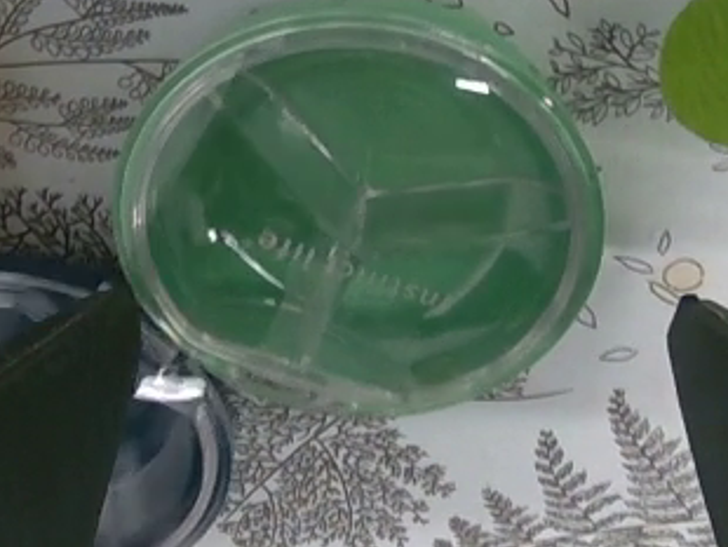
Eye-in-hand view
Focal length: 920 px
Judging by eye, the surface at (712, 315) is 13.2 cm from the camera.
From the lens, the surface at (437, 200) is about 15.0 cm away.
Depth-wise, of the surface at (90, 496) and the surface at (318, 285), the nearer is the surface at (90, 496).
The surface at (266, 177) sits 14.9 cm from the camera.
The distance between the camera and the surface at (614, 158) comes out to 15.1 cm.
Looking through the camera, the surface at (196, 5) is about 14.0 cm away.
